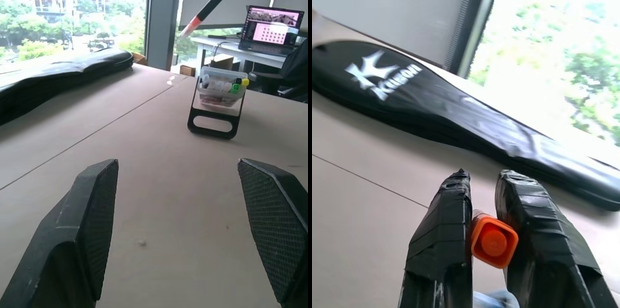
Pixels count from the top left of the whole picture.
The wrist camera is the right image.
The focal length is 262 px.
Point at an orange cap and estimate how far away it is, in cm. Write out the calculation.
Location: (493, 240)
Edges: (471, 231), (514, 251)
Size in the image = √((514 − 471)² + (251 − 231)²) = 47 px
Actual size ≈ 1.2 cm
Distance from the camera = focal length × actual size ÷ size in the image = 262 × 1.2 ÷ 47 = 6.7 cm
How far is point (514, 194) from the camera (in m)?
0.076
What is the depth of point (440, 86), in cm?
48.5
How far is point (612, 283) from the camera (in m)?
0.335
